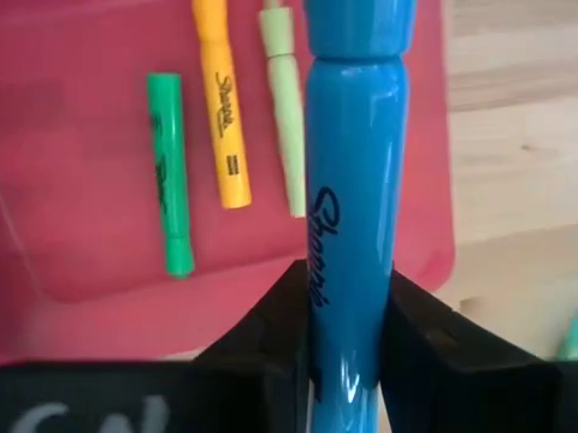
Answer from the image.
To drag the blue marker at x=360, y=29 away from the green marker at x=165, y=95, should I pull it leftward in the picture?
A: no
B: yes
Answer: A
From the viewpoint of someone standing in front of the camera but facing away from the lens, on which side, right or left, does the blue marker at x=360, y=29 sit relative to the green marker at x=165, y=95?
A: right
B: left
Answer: A
